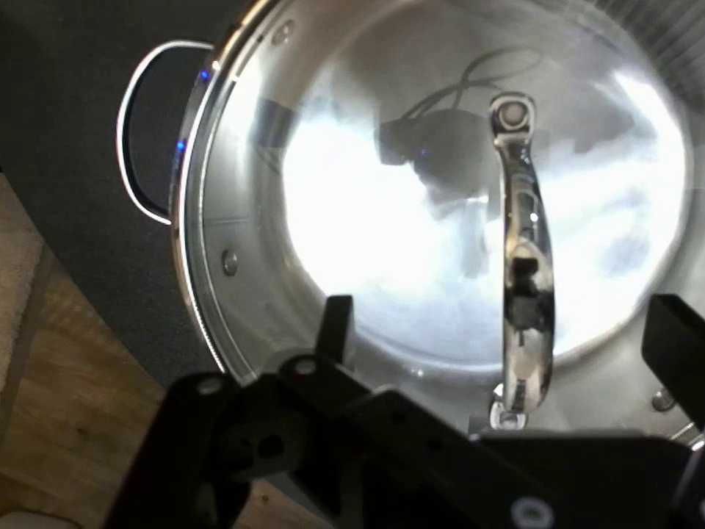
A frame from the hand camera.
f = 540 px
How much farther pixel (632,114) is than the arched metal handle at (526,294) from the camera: 0.133 m.
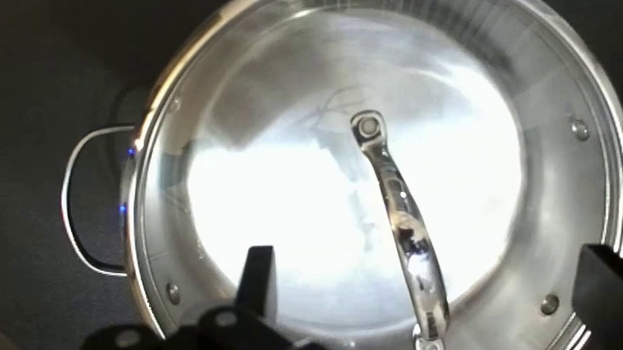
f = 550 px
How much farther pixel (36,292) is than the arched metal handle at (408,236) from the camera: 0.175 m.
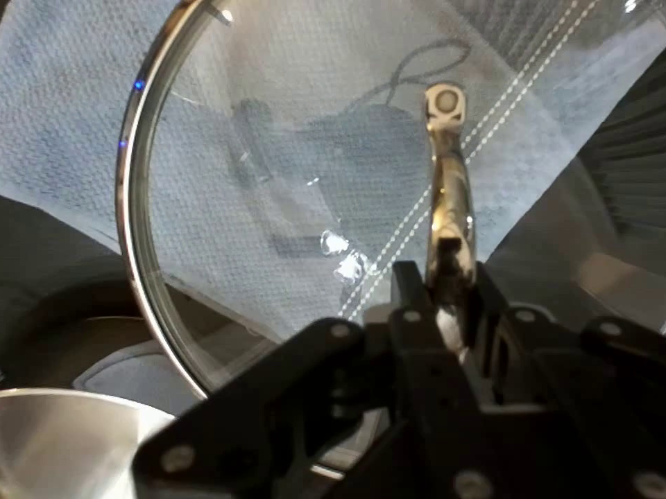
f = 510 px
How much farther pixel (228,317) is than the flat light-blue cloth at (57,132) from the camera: 0.053 m.
